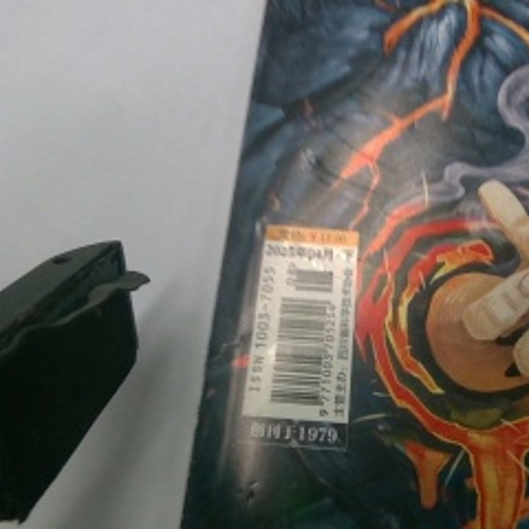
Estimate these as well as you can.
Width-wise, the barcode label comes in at 2.0 centimeters.
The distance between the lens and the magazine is 9.9 centimeters.
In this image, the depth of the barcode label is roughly 9.5 centimeters.
